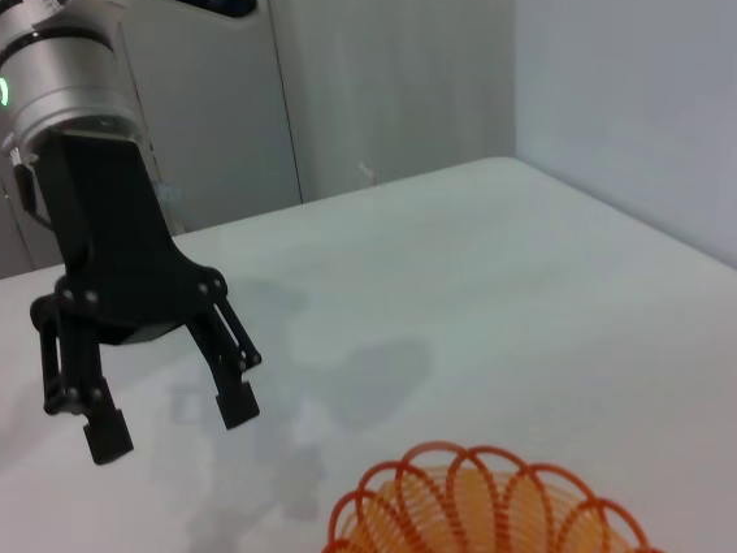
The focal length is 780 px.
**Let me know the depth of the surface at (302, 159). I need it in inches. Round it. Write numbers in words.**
eighty inches

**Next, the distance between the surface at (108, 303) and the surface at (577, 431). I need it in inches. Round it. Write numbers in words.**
eleven inches

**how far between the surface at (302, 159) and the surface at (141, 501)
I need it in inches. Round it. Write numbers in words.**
sixty-five inches

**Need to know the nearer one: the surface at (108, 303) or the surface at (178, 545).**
the surface at (108, 303)

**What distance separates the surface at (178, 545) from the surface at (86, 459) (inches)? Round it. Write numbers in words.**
four inches

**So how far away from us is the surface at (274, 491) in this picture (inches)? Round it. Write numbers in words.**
seventeen inches

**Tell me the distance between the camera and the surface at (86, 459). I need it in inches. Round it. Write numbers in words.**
nineteen inches

